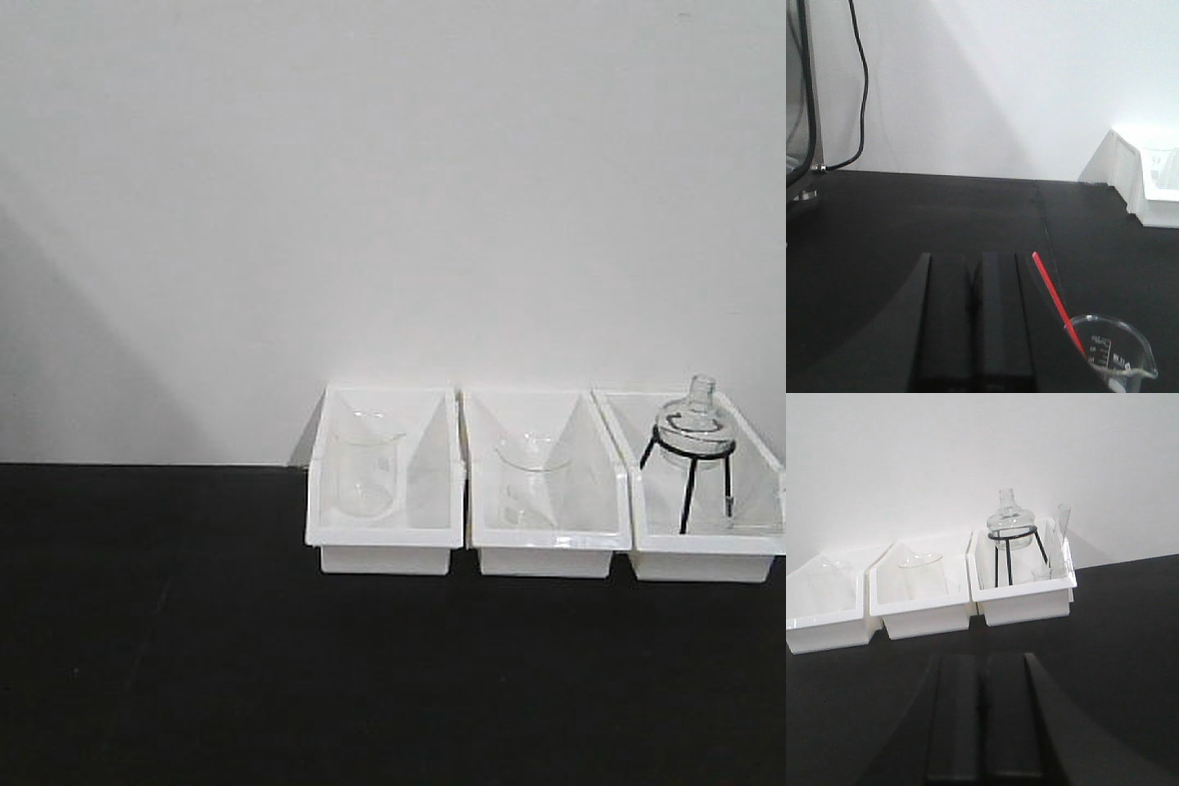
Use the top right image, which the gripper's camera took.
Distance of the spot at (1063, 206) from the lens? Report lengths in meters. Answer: 0.704 meters from the camera.
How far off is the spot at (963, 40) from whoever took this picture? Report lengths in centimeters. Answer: The depth is 74.9 centimeters.
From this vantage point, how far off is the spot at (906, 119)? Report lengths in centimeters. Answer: About 80.5 centimeters from the camera.
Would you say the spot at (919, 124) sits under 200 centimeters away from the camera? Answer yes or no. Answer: Yes.
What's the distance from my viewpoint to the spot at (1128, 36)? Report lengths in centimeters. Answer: I'd estimate 73.7 centimeters.
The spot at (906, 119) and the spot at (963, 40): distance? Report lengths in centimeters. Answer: About 19.0 centimeters, straight-line.
